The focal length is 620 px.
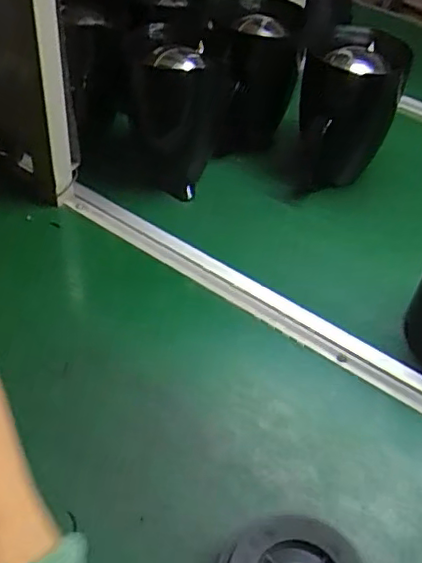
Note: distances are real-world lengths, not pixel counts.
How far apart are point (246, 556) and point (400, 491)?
6.40 inches

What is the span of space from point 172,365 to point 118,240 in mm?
195

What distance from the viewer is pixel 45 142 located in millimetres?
802

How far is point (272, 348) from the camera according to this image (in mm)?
670

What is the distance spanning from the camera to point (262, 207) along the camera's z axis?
865 mm

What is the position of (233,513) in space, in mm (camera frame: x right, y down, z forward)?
(19, 192, 521)

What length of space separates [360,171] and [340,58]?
0.531 feet

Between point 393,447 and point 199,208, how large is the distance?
1.328 ft

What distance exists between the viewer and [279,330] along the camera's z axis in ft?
2.26

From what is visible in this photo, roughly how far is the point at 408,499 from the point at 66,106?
21.82 inches

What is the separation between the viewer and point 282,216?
2.812 feet

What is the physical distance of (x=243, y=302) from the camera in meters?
0.71

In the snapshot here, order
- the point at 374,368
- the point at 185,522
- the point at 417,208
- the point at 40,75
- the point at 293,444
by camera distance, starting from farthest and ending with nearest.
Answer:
the point at 417,208 > the point at 40,75 > the point at 374,368 > the point at 293,444 > the point at 185,522

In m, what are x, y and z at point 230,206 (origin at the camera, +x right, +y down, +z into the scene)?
(0.027, -0.103, 0.855)

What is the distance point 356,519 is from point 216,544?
12.8 centimetres

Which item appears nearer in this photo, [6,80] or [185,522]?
[185,522]

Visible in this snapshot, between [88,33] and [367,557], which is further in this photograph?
[88,33]

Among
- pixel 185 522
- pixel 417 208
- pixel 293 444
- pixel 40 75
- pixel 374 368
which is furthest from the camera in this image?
pixel 417 208

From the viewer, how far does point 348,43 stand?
2.691 feet

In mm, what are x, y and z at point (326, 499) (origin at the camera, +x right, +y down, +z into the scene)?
(100, 189, 547)

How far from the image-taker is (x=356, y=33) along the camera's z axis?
2.676 feet

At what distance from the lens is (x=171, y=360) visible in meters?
0.65

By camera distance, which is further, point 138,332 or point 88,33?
point 88,33
